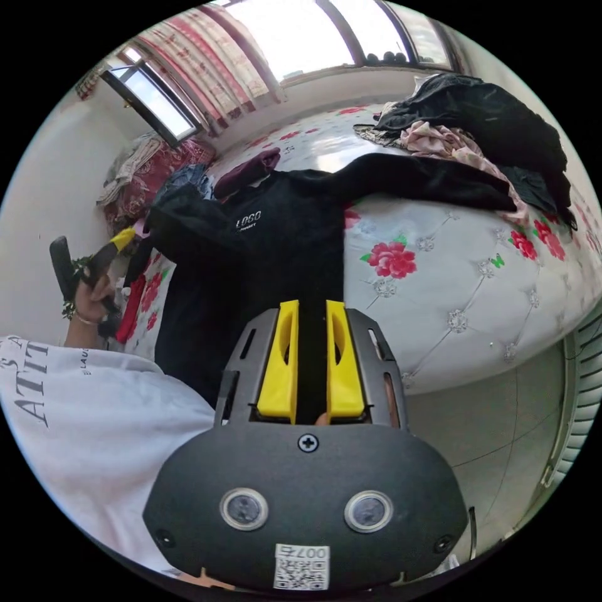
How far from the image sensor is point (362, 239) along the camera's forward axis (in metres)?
0.299

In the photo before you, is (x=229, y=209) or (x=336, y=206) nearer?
(x=336, y=206)

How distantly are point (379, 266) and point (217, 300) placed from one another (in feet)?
1.090

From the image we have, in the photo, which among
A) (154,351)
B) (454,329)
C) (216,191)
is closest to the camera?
(454,329)

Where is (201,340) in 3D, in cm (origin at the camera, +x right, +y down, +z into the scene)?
(-21.4, 7.3, 33.7)

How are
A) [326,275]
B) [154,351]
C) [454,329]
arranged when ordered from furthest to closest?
[154,351], [326,275], [454,329]

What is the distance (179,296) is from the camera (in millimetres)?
436

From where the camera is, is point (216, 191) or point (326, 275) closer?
point (326, 275)

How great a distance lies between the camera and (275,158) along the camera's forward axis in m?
0.608

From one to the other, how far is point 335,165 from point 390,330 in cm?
53.0

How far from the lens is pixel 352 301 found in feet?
0.856

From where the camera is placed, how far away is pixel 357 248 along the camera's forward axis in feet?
0.971

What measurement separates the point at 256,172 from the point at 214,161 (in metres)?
1.379

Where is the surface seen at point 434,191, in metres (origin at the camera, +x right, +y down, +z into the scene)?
(0.279, -0.240, 0.258)

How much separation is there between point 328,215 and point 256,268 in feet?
0.609

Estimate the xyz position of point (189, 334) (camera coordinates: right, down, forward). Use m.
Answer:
(-0.260, 0.066, 0.357)

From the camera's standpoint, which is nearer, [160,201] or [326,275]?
[326,275]

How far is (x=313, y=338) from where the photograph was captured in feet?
0.834

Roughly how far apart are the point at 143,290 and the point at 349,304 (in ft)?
3.173

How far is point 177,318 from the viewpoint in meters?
0.402

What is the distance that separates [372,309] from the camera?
245mm

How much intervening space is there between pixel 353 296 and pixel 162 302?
24.97 inches

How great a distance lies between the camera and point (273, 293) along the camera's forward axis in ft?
1.018
